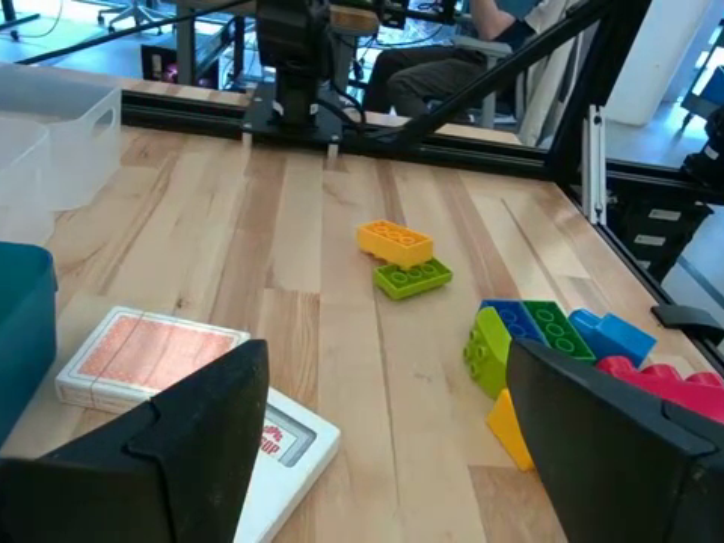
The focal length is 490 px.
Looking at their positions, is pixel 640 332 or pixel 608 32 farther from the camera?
pixel 608 32

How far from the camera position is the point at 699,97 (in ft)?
12.061

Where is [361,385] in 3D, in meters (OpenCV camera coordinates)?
(-0.001, 0.074, 0.318)

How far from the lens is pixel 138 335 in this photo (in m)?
0.294

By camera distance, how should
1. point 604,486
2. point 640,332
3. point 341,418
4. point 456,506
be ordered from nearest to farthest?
point 604,486
point 456,506
point 341,418
point 640,332

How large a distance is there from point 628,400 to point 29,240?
411 mm

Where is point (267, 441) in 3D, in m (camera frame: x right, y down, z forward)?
(-0.049, 0.088, 0.251)

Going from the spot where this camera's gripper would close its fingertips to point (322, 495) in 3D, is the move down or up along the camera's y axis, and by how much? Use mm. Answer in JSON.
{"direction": "down", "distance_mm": 97}

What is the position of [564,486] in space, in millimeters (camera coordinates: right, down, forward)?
(35, 37, 85)

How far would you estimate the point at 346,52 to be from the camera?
180.2 cm

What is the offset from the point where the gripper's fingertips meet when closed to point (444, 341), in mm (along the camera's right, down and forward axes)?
(54, 32, 258)

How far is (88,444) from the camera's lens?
60mm

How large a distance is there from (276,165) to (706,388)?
1.503 ft

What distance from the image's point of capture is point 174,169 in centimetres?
51.9

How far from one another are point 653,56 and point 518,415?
13.918ft

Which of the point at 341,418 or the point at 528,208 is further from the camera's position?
the point at 528,208

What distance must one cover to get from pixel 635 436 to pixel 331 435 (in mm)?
210

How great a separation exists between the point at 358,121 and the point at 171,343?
456 millimetres

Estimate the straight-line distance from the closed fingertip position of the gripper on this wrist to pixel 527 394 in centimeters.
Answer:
2.8

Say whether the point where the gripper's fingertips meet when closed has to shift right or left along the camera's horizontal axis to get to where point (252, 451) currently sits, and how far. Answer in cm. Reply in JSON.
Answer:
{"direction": "left", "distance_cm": 2.8}

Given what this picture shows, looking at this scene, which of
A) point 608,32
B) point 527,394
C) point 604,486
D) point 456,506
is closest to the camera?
point 604,486

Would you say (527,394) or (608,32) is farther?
(608,32)

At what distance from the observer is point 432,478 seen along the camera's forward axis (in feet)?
0.893

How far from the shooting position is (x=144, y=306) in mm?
343

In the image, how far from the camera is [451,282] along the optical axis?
43.4cm

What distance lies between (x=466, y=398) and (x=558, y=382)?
249 millimetres

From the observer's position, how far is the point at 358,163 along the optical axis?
0.615 m
